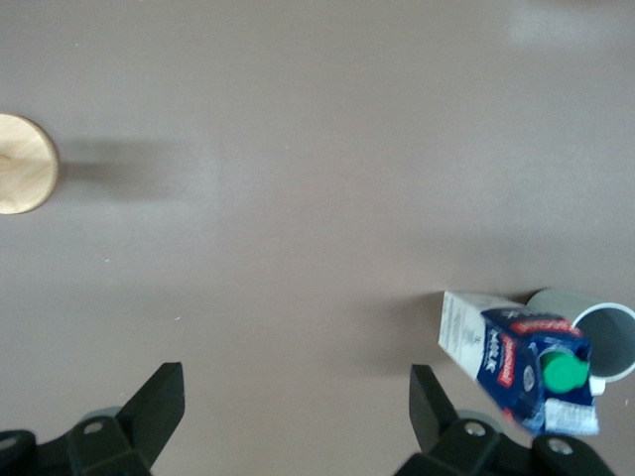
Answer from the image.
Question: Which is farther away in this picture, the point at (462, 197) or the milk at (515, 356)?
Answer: The point at (462, 197).

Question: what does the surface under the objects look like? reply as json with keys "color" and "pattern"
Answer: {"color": "grey", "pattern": "plain"}

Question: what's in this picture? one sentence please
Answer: a robot gripper's black fingers are over a plain grey surface, with a blue and white carton with a green cap next to a pale cup or tube on the right, and a round light wooden object at the left edge.

